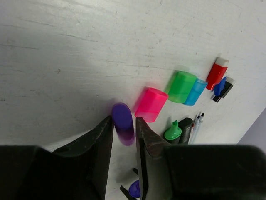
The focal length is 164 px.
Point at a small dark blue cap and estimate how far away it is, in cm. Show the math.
Location: (221, 85)
Endpoints: (214, 95), (225, 76)
Size in pixels = √((225 − 214)² + (95 − 76)²) = 22 px
Actual size ≈ 3.1 cm
Depth = focal length × actual size / size in pixels = 164 × 3.1 / 22 = 23.1 cm
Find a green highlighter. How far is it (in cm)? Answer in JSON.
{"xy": [173, 131], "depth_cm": 21.5}
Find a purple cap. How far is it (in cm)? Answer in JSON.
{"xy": [123, 118], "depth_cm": 13.9}
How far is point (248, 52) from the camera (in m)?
0.235
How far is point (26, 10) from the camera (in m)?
0.077
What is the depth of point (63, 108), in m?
0.118
